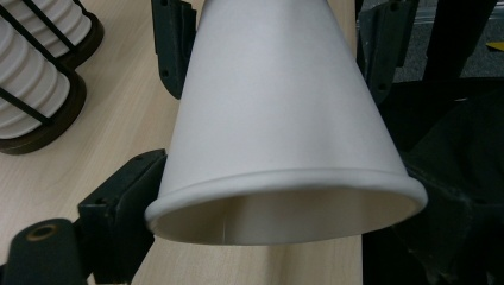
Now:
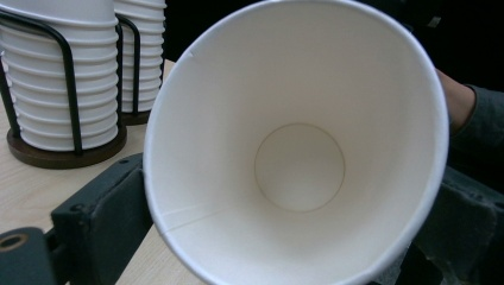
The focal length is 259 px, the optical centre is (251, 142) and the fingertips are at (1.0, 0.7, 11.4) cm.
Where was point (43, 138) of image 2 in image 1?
[5, 128]
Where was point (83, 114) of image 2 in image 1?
[14, 87]
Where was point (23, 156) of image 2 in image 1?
[10, 150]
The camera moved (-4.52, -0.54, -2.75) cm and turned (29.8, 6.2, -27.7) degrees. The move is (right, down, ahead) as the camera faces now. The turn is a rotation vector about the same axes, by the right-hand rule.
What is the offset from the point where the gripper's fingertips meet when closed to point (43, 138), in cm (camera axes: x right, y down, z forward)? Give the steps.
In image 1: (5, 128)
Lens distortion: small
Without the rotation = (5, 128) rotated by (-29.8, -6.2, 27.7) degrees = (-43, 132)
Parallax in x = -43 − 43 = -86 px
Pixels from centre = -43 − 251 = -294 px
Depth = (focal length × move right − pixels from centre × move ahead) ÷ parallax = (259 × (-4.52) − (-294) × (-2.75)) ÷ (-86) = (-1170.68 − 808.5) ÷ (-86) = -1979.18 ÷ (-86) = 23.0 cm
Right of the camera ≈ -18.8 cm
Down from the camera ≈ -0.4 cm
Offset = (right, down, depth) − fingertips = (-18.8, -0.4, 23.0) − (1.0, 0.7, 11.4) = (-19.8, -1.1, 11.6) cm
Would closing now pinch that exact spot? no
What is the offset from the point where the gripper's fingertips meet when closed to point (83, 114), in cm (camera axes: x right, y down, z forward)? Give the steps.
In image 1: (14, 87)
Lens distortion: small
Without the rotation = (14, 87) rotated by (-29.8, -6.2, 27.7) degrees = (6, 106)
Parallax in x = 6 − 83 = -77 px
Pixels from centre = 6 − 251 = -245 px
Depth = (focal length × move right − pixels from centre × move ahead) ÷ parallax = (259 × (-4.52) − (-245) × (-2.75)) ÷ (-77) = (-1170.68 − 673.75) ÷ (-77) = -1844.43 ÷ (-77) = 24.0 cm
Right of the camera ≈ -15.8 cm
Down from the camera ≈ -2.6 cm
Offset = (right, down, depth) − fingertips = (-15.8, -2.6, 24.0) − (1.0, 0.7, 11.4) = (-16.8, -3.3, 12.6) cm
Would closing now pinch that exact spot? no
